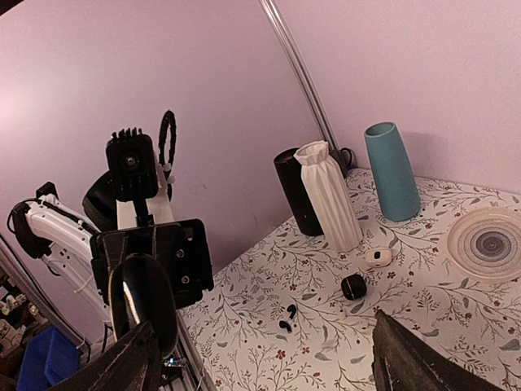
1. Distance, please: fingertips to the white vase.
Around 44.2 centimetres, I'd say.
